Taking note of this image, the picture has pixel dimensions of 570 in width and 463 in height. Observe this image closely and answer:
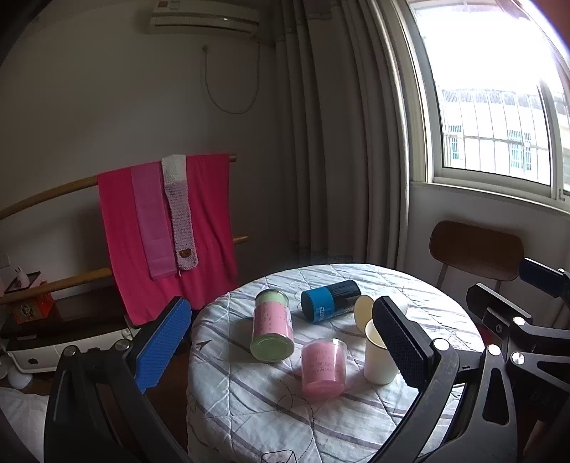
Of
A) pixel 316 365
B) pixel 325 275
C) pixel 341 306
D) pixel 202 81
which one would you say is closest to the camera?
pixel 316 365

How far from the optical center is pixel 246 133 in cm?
141.2

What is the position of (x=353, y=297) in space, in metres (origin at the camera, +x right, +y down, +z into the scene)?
(0.142, 0.121, 0.396)

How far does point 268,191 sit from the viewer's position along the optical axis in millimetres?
1567

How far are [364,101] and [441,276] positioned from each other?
2.894ft

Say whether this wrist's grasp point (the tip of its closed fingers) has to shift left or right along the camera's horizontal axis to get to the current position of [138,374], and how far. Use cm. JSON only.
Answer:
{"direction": "left", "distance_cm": 5.1}

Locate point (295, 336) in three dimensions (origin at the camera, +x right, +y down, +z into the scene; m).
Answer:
(0.027, 0.181, 0.365)

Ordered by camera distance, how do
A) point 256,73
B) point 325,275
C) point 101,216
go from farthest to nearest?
1. point 256,73
2. point 101,216
3. point 325,275

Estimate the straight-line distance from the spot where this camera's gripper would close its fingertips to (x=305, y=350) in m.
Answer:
0.186

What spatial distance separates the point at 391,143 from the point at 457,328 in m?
0.779

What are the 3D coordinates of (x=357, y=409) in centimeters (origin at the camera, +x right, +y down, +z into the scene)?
(10.0, 22.3, 20.2)

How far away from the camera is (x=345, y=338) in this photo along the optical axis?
0.345 metres

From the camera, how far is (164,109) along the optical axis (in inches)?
41.92

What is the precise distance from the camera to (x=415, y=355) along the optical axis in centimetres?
6.2

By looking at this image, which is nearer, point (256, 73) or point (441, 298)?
point (441, 298)

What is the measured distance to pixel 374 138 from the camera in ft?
2.789

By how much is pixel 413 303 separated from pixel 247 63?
179.9cm

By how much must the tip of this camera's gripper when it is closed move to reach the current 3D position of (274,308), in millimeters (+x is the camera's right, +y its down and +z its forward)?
(-10, 88, 223)

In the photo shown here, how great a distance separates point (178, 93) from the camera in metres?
1.084

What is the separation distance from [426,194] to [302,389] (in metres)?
0.954

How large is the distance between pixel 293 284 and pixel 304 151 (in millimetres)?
975

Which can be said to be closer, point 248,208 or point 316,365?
point 316,365

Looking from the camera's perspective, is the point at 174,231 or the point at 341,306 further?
the point at 174,231

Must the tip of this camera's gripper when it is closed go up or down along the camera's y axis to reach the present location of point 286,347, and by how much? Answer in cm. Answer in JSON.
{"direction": "down", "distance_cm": 13.3}

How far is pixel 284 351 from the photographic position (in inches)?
11.78

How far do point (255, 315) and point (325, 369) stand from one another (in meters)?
0.162

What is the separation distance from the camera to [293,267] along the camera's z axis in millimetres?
1657
